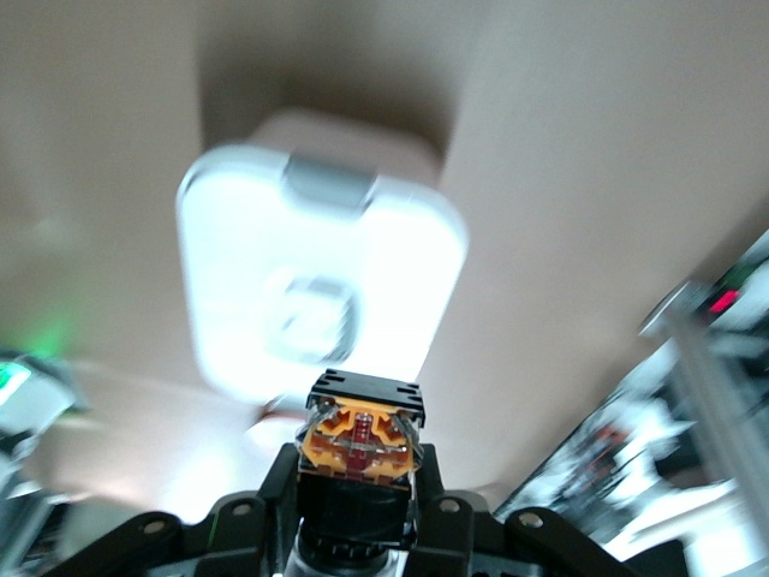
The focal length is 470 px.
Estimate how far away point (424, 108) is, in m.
0.454
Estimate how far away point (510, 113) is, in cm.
44.9
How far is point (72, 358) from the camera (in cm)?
83.2
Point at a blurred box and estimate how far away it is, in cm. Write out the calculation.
Position in the image: (319, 265)
Opposite edges: (182, 257), (441, 317)
Apparent span = √((441 - 182)² + (317 - 257)²) = 266 px
Actual span ≈ 23.9 cm
Depth = focal length × actual span / apparent span = 470 × 23.9 / 266 = 42.2 cm
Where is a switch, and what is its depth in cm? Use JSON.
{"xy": [358, 440], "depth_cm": 13.7}
